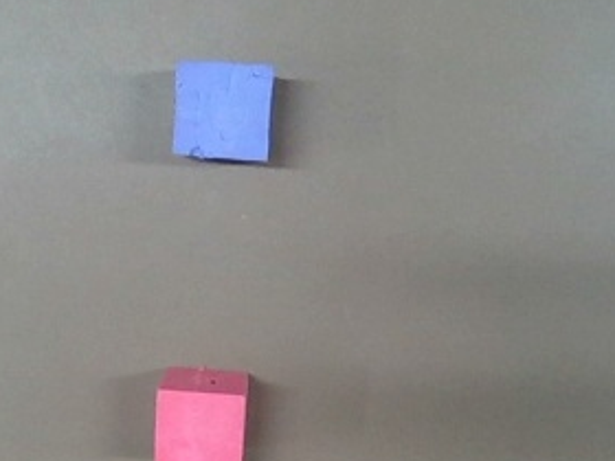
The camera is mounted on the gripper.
Give the depth of the surface at (x=260, y=145) relative to the camera.
A: 55 centimetres
B: 26 centimetres
A
What's the z-distance of the surface at (x=381, y=451) from the camera?
A: 63 centimetres
B: 137 centimetres
A
What's the z-distance of the surface at (x=499, y=214) from the camera?
A: 117 centimetres
B: 62 centimetres
C: 33 centimetres
D: 17 centimetres
B
